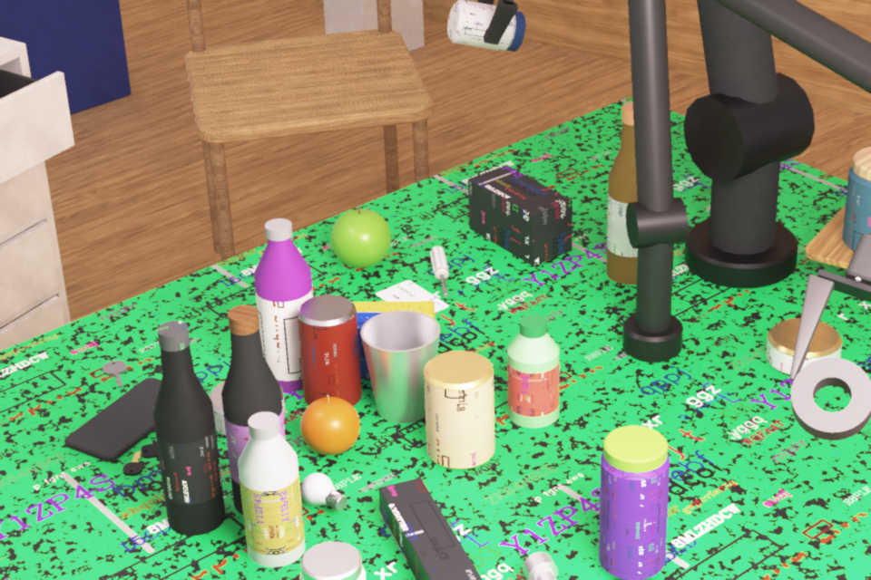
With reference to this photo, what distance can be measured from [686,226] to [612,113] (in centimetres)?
71.7

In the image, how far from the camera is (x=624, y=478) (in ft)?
5.321

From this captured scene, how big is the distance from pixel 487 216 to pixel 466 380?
514mm

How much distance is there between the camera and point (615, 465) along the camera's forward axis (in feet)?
5.328

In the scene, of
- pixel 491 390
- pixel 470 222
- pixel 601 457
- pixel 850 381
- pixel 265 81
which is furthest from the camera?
pixel 265 81

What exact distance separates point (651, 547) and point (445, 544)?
20.0cm

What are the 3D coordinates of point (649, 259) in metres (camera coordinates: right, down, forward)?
(0.244, -0.035, 1.972)

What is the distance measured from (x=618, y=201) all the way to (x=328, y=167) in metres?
1.972

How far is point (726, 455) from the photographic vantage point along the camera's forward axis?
6.111ft

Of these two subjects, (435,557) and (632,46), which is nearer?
(435,557)

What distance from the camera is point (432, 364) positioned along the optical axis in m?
1.835

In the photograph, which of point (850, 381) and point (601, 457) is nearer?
point (850, 381)

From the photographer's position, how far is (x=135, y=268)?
3.648 meters

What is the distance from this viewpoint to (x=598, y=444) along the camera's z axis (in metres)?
1.888

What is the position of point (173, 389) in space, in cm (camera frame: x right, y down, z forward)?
(-25.7, 9.8, 169.7)

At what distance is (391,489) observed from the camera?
5.800 ft

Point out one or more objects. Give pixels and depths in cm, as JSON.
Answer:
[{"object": "bottle", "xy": [270, 495], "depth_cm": 168.0}]

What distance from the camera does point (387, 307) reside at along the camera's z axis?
6.851ft
